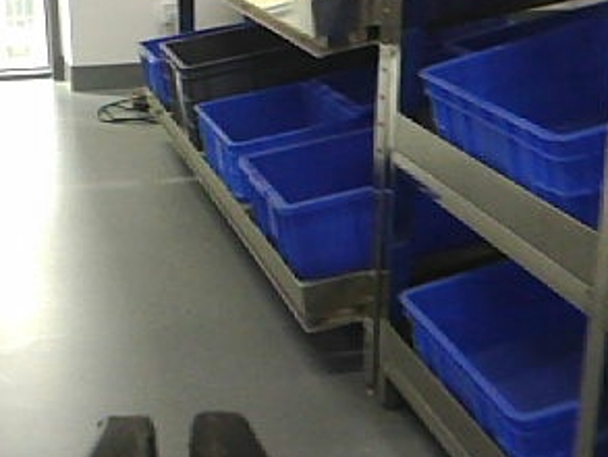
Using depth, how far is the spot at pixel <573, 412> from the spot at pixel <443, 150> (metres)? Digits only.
0.44
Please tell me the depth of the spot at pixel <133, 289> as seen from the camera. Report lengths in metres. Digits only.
2.50
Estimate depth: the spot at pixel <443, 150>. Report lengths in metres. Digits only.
1.64
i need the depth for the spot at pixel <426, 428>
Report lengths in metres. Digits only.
1.93
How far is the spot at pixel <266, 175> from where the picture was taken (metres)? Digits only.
2.28
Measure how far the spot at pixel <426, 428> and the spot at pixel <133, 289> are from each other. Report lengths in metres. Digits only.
0.88
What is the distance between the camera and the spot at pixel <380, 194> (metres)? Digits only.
1.90
